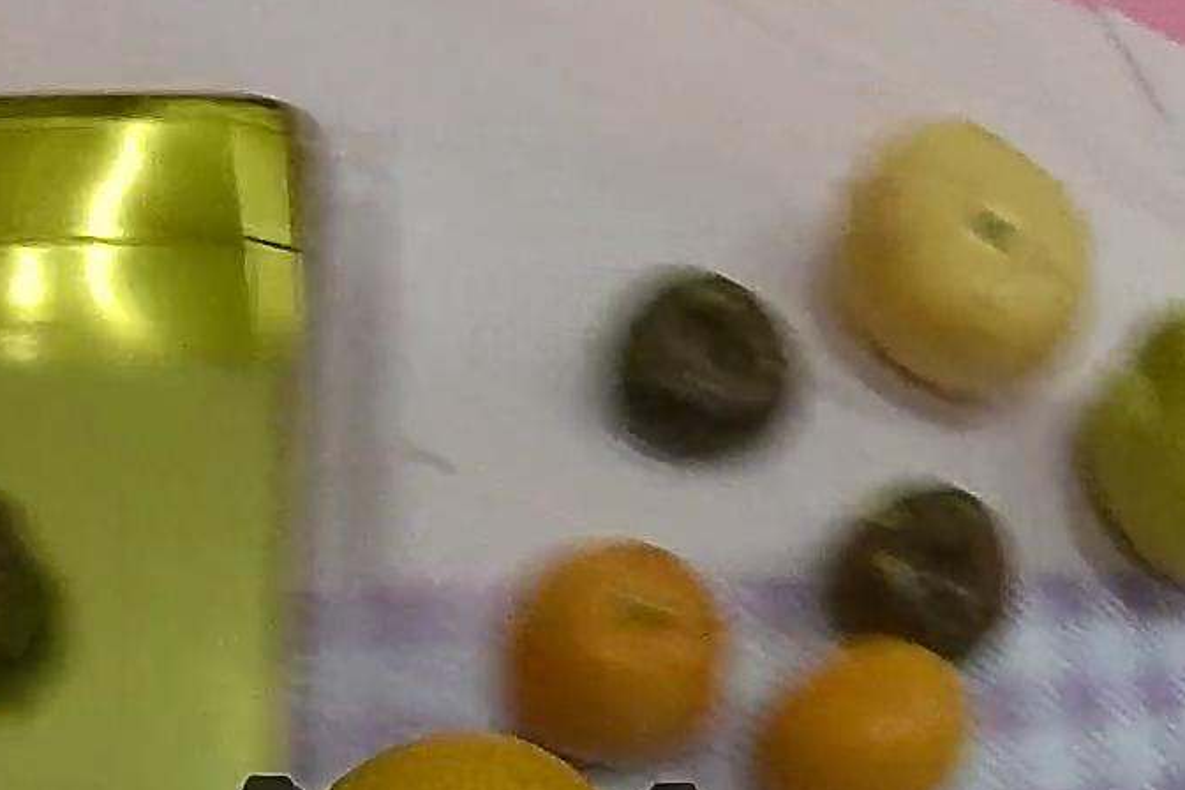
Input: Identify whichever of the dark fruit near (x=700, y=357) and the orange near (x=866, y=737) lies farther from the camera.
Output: The dark fruit.
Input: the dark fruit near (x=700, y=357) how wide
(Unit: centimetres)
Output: 3.8 centimetres.
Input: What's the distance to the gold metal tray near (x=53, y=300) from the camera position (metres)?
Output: 0.237 metres.
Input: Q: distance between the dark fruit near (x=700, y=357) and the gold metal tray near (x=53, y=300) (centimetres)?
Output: 14.7 centimetres.
